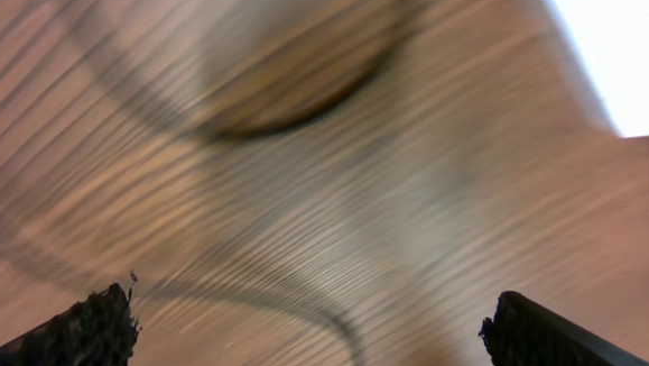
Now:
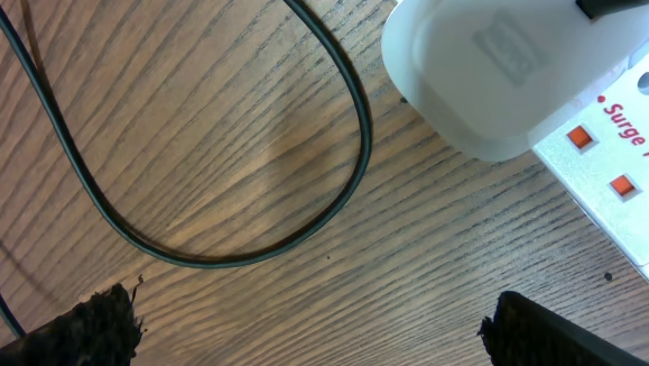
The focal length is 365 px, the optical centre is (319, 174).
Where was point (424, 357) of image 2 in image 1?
[428, 218]
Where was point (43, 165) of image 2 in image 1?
[26, 29]
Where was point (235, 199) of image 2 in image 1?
[270, 68]
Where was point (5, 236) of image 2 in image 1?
out of view
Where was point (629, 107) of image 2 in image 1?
out of view
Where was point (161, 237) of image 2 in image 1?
[180, 115]
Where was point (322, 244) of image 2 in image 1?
[352, 113]
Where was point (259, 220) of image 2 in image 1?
[292, 90]
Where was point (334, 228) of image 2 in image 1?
[365, 96]
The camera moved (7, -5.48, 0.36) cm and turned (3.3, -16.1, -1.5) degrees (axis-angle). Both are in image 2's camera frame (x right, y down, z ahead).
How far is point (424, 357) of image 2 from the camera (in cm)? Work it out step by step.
Match in image 1: (428, 218)
Lens distortion: small
Corrected for the turn = (428, 218) rotated by (-3.3, 16.1, 1.5) degrees = (554, 252)
Parallax in x = 554 - 424 = 130 px
Pixels from centre = 554 - 319 = 235 px
Depth = (focal length * move right - pixels from centre * move ahead) / parallax = (365 * 7 - 235 * 0.36) / 130 = (2555 - 84.6) / 130 = 2470.4 / 130 = 19.0 cm
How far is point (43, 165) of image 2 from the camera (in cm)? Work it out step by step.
Match in image 1: (26, 29)
Lens distortion: small
Corrected for the turn = (26, 29) rotated by (-3.3, 16.1, 1.5) degrees = (173, 68)
Parallax in x = 173 - 43 = 130 px
Pixels from centre = 173 - 319 = -146 px
Depth = (focal length * move right - pixels from centre * move ahead) / parallax = (365 * 7 - (-146) * 0.36) / 130 = (2555 - (-52.56)) / 130 = 2607.56 / 130 = 20.1 cm
